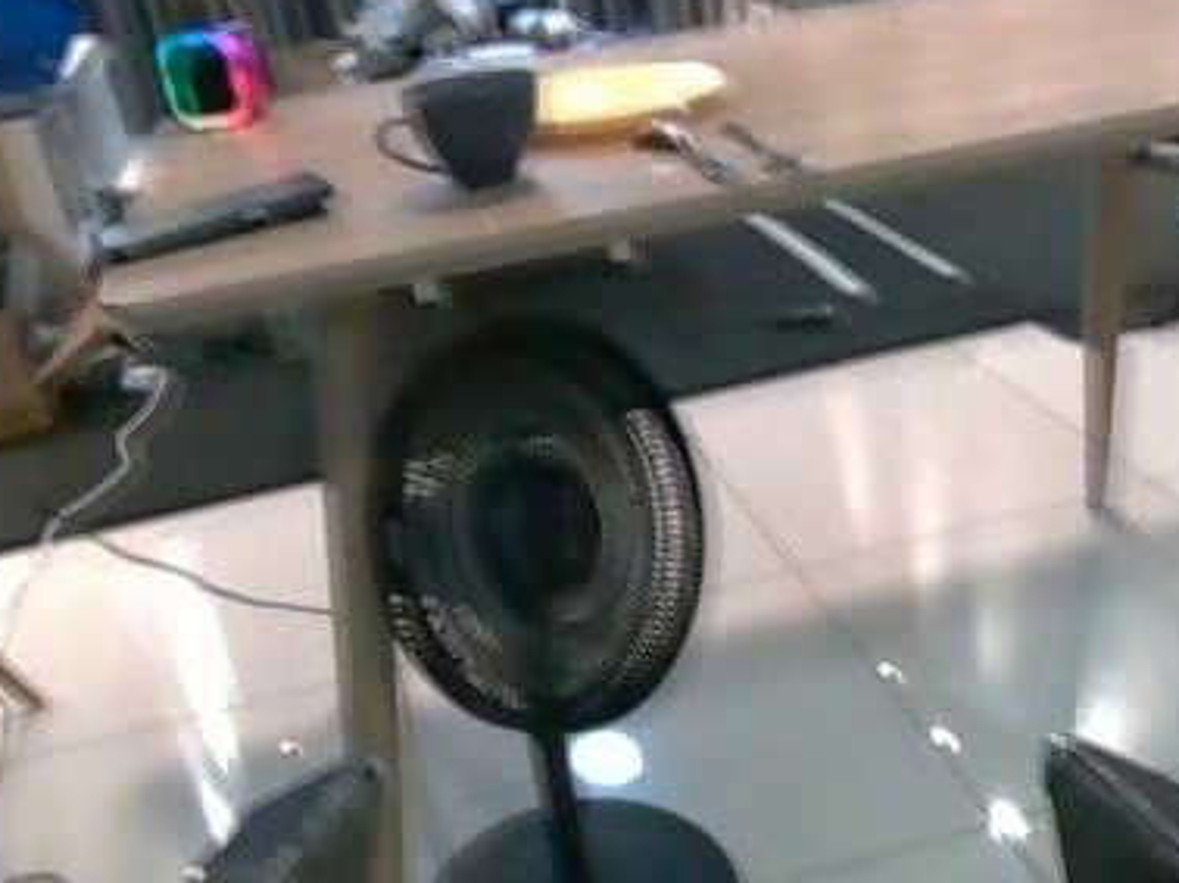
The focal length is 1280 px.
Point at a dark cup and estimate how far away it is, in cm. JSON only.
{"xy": [472, 123], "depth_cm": 81.6}
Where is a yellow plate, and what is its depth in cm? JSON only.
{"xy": [631, 95], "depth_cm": 97.4}
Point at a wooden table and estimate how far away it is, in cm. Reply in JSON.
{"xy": [915, 104], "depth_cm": 92.8}
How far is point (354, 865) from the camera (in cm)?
10.3
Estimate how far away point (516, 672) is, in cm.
95.8
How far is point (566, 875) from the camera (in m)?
1.214
